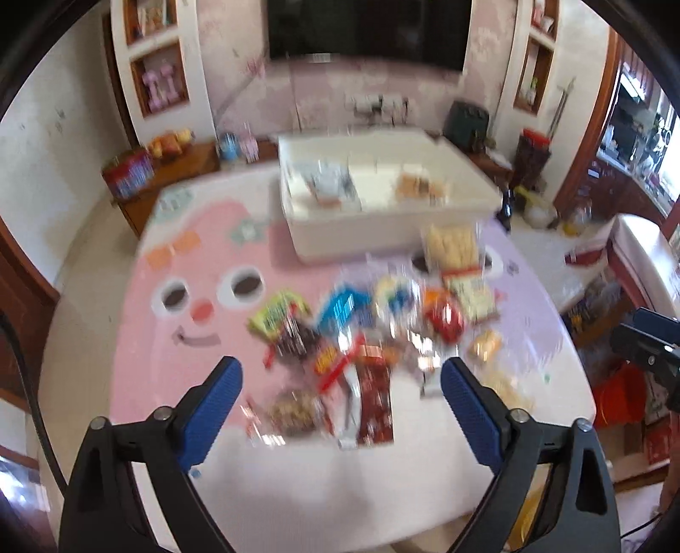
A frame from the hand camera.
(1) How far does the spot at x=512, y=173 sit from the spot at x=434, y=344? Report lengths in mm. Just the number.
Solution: 1621
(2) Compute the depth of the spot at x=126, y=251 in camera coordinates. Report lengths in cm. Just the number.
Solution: 126.4
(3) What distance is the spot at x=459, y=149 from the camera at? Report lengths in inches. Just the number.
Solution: 50.0
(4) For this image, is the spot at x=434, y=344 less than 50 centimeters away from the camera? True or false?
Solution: True
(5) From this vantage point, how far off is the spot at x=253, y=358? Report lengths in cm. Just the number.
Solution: 26.2
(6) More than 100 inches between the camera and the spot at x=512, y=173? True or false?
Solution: False
